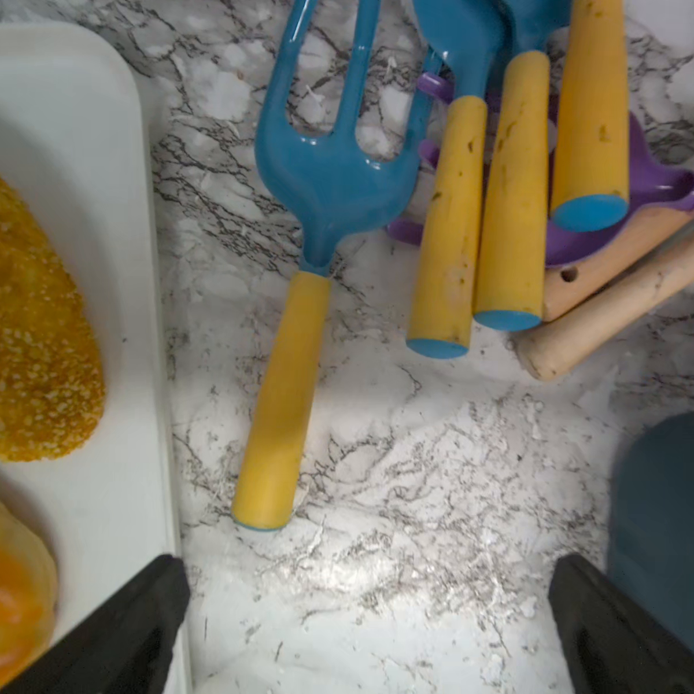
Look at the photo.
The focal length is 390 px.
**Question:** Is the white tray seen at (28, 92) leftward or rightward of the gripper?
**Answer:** Left for the white tray seen at (28, 92).

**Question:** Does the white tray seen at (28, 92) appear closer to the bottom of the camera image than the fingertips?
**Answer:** No.

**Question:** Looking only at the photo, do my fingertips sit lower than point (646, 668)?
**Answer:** No.

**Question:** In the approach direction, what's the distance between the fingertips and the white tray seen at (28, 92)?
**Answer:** 0.136 m.

